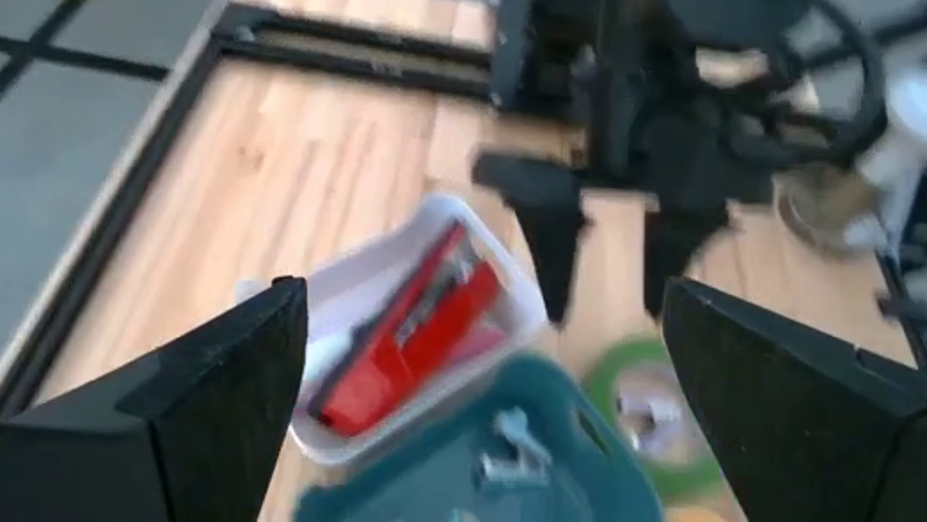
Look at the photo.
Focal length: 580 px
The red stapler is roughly 56 mm across.
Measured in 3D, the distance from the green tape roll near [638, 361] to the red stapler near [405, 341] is 201 mm.
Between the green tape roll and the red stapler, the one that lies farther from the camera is the green tape roll.
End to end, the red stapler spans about 171 mm.
